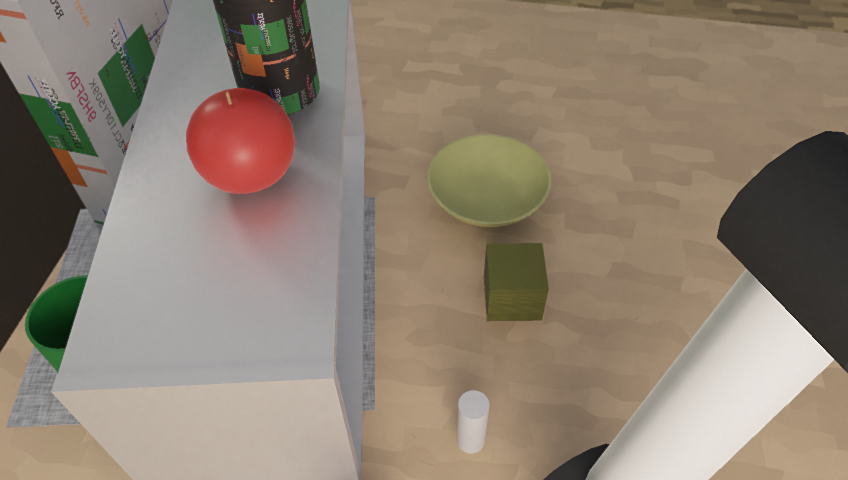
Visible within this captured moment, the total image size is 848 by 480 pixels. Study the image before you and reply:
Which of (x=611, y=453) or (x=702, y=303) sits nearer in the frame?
(x=611, y=453)

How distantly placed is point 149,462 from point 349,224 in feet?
1.133

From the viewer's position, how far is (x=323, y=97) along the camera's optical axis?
625 millimetres

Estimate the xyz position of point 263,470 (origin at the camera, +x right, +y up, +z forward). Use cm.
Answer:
(-12.8, -18.4, 56.8)

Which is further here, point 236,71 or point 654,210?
point 654,210

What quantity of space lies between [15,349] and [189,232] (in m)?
0.331

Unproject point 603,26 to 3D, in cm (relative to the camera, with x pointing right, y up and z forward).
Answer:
(26.6, 31.6, 105.3)

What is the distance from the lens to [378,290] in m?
0.763

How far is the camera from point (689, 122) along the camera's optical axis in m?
0.920

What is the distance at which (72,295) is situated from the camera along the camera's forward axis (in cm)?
65.6

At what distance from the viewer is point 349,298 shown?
74.3 cm

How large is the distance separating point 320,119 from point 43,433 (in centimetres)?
39.6

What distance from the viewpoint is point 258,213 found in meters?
0.542

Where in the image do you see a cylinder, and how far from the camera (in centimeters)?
(472, 421), 59.5 centimeters

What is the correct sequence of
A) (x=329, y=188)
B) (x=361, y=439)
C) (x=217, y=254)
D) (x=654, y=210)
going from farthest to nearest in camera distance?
1. (x=654, y=210)
2. (x=361, y=439)
3. (x=329, y=188)
4. (x=217, y=254)

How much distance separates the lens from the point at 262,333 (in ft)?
1.559

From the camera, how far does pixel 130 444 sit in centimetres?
51.8

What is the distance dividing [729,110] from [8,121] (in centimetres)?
111.2
